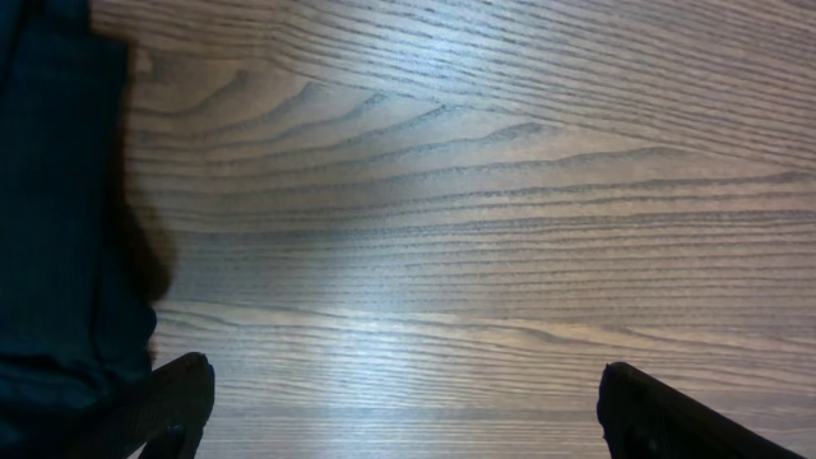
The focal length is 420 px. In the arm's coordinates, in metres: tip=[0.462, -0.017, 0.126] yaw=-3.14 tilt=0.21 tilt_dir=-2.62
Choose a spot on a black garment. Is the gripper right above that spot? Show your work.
Black garment: at (78, 319)
Where the gripper would land: (363, 208)
Gap right in the picture ≈ -0.125 m
Gap up in the picture ≈ -0.034 m
Picture right, in the arm's axes = (cos(yaw), sin(yaw)) = (cos(-3.14), sin(-3.14)) = (-1.000, -0.002)
Picture up, in the arm's axes = (-sin(yaw), cos(yaw)) = (0.002, -1.000)
Move = gap right * picture right + gap up * picture up = -0.125 * (-1.000, -0.002) + (-0.034) * (0.002, -1.000) = (0.125, 0.034) m
Goal = tip + move = (0.462, -0.017) + (0.125, 0.034) = (0.587, 0.017) m
Length of the move = sqrt(0.125^2 + 0.034^2) = 0.130 m
Lined up (within 0.02 m)? 0.130 >= 0.02, so no
